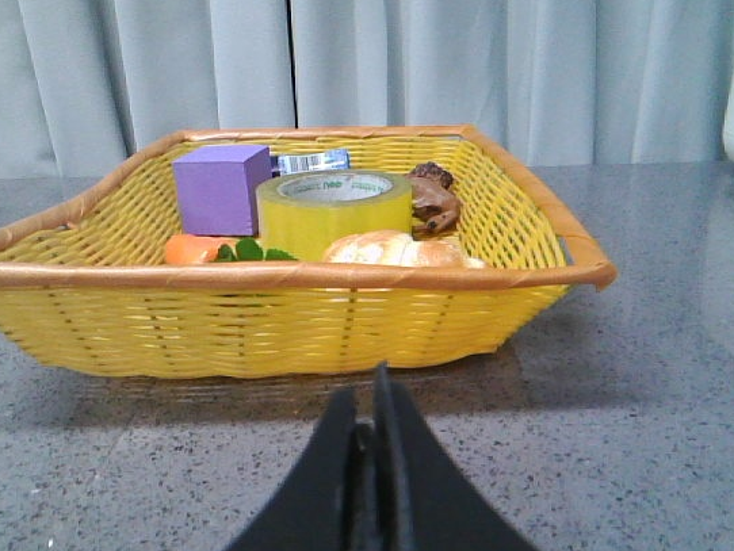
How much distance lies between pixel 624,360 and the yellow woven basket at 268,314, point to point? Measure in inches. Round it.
7 in

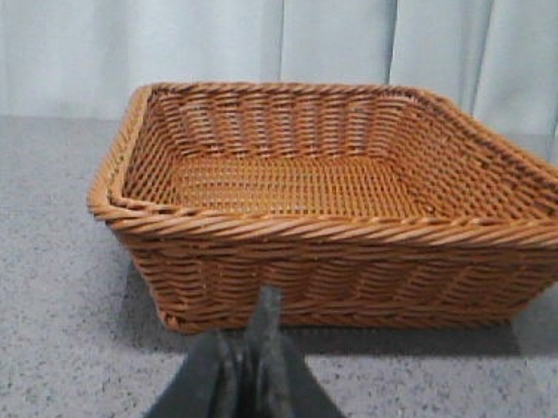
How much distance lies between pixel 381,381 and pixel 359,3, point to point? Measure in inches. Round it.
21 in

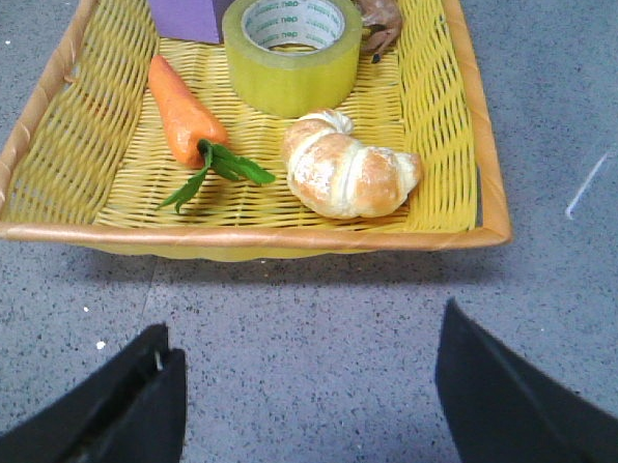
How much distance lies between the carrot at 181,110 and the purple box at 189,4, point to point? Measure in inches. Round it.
5 in

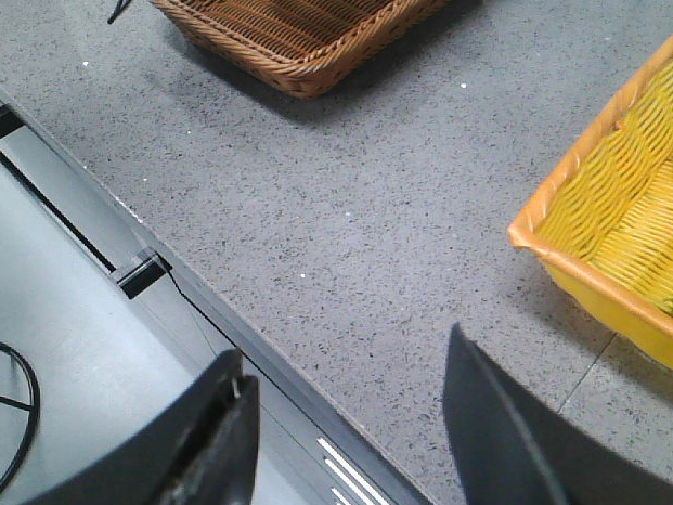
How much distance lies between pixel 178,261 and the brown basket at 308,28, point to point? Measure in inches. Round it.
11 in

